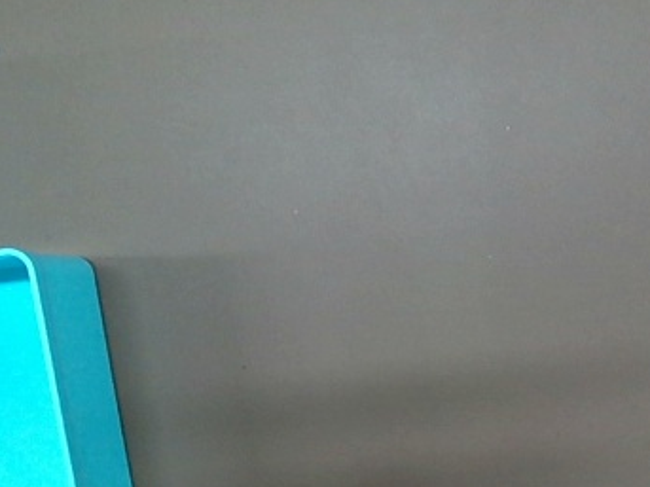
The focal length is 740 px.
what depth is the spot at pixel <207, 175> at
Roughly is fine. 54 centimeters.
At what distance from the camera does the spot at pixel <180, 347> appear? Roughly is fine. 55 centimeters.
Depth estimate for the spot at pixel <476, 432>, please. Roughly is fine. 53 centimeters.
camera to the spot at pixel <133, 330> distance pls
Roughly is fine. 56 centimeters.
